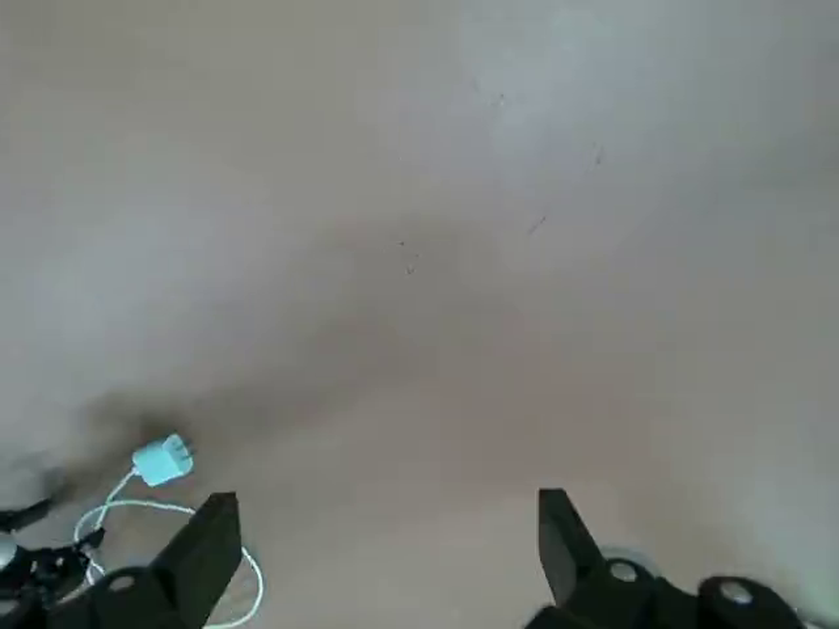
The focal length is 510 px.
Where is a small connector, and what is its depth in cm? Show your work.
Location: (161, 461)
Opposite edges: (154, 441), (170, 480)
Span in pixels = √((170 − 154)² + (480 − 441)²) = 42 px
Physical span ≈ 4.5 cm
Depth = focal length × physical span ÷ span in pixels = 510 × 4.5 ÷ 42 = 54.6 cm
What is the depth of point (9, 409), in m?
0.549
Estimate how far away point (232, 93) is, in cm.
44.4
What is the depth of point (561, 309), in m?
0.486
